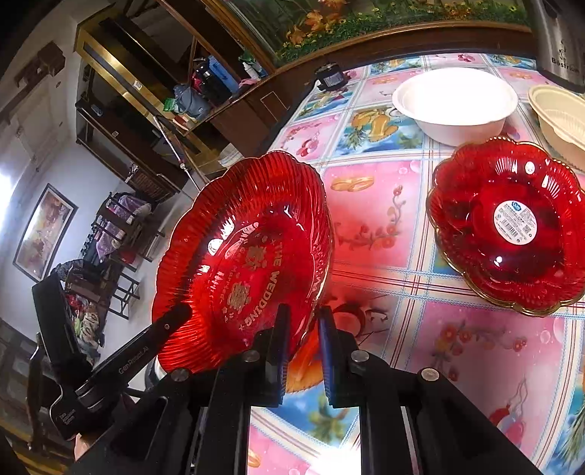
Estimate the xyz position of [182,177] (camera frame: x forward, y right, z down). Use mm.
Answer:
(3404, -1788, -992)

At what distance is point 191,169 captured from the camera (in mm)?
2029

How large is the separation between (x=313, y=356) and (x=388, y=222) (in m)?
0.14

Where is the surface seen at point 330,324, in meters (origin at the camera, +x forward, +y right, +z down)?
(0.094, 0.016, 0.037)

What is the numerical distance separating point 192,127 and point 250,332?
1.96m

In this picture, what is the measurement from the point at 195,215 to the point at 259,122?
4.579 feet

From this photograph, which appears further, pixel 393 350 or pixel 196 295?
pixel 196 295

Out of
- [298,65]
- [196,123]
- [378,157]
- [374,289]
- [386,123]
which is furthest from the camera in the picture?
[196,123]

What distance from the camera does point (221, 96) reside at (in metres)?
1.39

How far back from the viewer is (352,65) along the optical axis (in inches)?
19.25

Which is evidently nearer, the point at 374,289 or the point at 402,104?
the point at 374,289

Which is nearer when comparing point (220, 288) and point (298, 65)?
point (220, 288)

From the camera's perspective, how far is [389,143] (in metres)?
0.26

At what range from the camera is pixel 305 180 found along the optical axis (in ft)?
0.53

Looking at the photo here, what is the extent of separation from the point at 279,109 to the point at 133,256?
9.958 ft

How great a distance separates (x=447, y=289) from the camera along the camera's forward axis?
14.0cm

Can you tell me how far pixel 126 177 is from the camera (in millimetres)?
3625

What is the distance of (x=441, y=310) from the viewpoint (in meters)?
0.14

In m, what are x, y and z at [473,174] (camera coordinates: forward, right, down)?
(0.152, 0.155, -0.058)

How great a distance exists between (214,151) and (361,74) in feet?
6.09

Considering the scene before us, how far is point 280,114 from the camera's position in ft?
4.57

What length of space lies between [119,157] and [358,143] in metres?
4.85

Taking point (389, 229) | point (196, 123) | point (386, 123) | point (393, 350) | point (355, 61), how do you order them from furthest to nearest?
point (196, 123) → point (355, 61) → point (386, 123) → point (389, 229) → point (393, 350)
